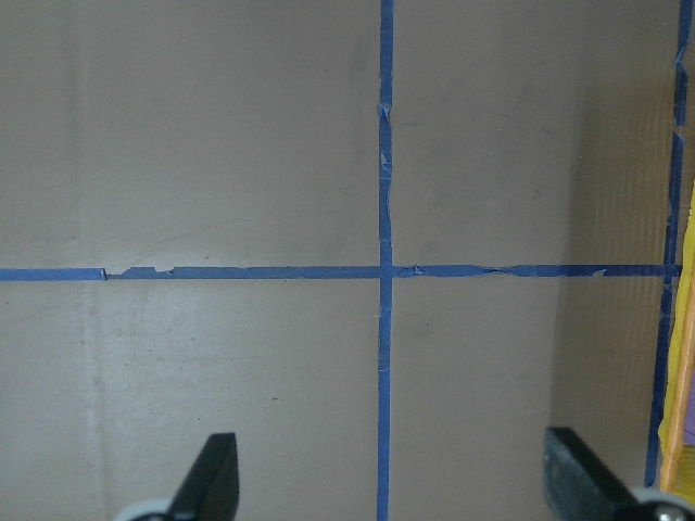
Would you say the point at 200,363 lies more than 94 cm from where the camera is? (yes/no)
No.
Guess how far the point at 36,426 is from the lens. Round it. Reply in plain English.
Looking through the camera, the point at 36,426 is about 43 cm away.
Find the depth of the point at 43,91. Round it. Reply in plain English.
The distance from the camera to the point at 43,91 is 39 cm.
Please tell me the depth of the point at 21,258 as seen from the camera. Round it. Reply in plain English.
The camera is separated from the point at 21,258 by 41 cm.
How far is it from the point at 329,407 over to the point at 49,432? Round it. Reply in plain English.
The vector from the point at 329,407 to the point at 49,432 has a length of 24 cm.
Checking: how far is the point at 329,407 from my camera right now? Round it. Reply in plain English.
Seen from the camera, the point at 329,407 lies at a depth of 43 cm.
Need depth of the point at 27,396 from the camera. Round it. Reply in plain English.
The point at 27,396 sits 42 cm from the camera.
